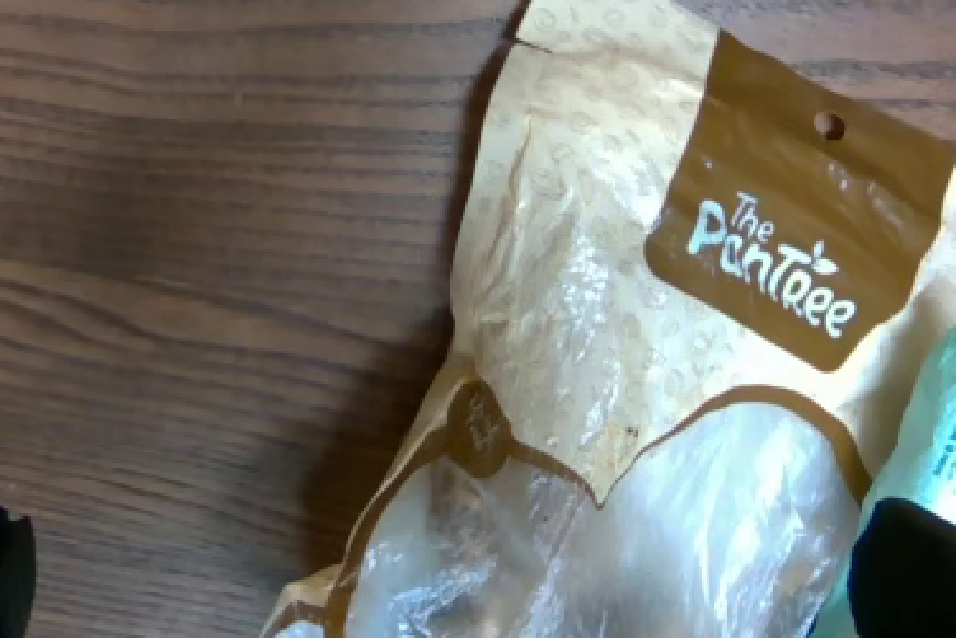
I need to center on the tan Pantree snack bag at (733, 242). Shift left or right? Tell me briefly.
My answer: right.

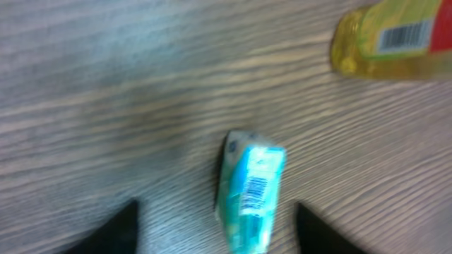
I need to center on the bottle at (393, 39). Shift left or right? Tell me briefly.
My answer: right.

